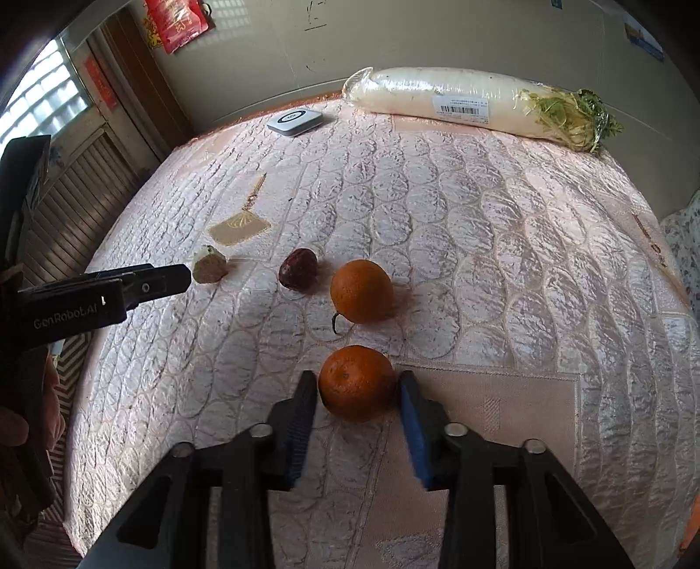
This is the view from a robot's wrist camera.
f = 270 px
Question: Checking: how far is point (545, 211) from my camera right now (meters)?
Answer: 0.156m

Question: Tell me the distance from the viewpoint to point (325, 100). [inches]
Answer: 14.3in

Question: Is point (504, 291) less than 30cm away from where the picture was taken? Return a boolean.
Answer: True

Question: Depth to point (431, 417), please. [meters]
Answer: 0.086m

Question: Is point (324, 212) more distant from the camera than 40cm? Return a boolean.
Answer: False

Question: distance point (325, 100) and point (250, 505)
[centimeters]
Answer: 51.9cm

